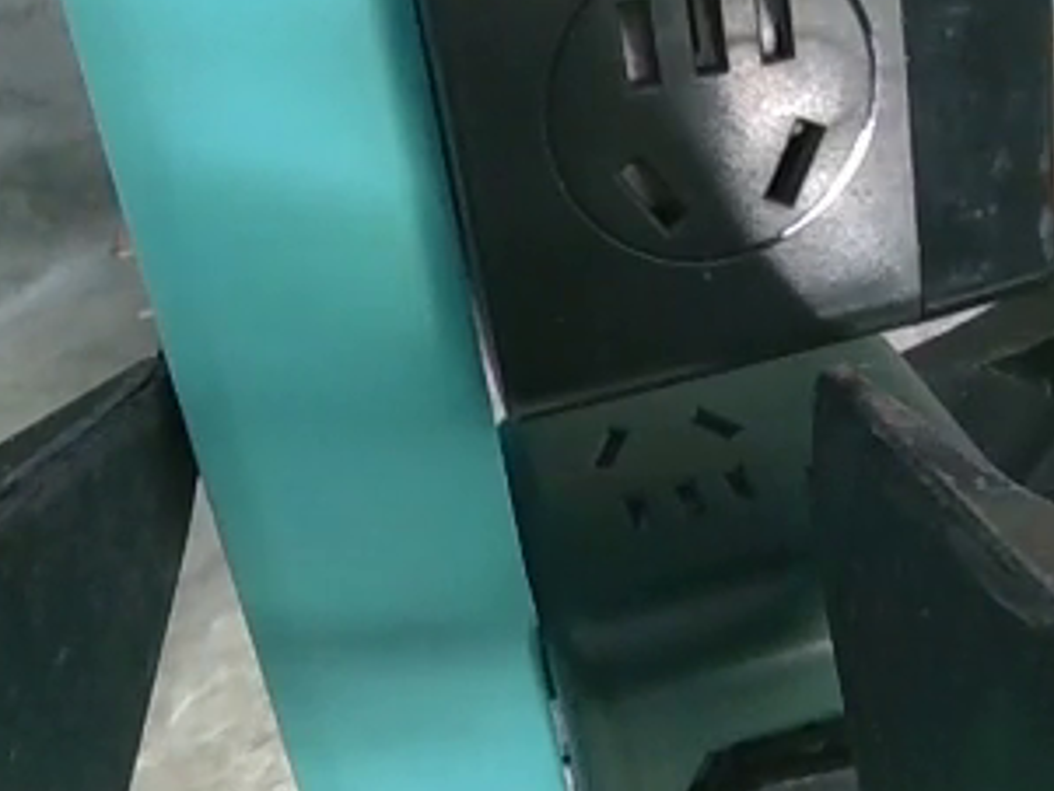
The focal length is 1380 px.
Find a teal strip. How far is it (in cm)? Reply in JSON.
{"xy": [285, 435], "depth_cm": 13.3}
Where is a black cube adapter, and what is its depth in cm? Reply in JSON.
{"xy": [705, 50], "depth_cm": 12.4}
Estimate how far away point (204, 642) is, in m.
0.277
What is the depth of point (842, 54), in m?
0.126
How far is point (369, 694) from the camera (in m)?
0.148
